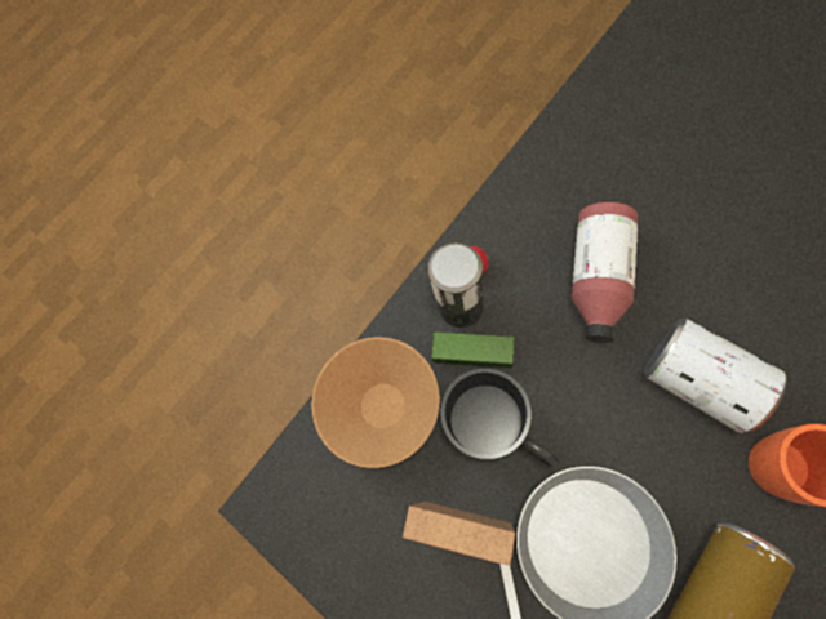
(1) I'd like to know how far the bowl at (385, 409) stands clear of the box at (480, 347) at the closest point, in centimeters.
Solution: 2.1
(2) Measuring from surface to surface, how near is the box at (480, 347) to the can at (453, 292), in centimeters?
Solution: 1.3
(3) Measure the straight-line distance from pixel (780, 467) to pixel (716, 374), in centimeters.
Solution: 9.5
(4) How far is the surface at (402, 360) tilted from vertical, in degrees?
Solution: 41
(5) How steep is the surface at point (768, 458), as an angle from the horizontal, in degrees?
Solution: 88
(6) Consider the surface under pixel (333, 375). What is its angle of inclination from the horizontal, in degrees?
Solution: 49
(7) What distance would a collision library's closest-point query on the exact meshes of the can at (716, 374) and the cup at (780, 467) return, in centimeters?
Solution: 1.5
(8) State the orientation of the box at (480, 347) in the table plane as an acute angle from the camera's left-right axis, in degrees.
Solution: 6
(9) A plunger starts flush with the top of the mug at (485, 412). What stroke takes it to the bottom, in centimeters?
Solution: 7.0
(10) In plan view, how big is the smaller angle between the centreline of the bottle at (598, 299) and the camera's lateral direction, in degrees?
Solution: 80
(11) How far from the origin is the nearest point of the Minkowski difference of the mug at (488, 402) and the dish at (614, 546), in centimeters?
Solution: 0.6
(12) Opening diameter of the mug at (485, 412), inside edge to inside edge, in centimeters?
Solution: 8.1
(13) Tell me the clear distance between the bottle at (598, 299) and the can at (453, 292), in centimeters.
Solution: 9.9
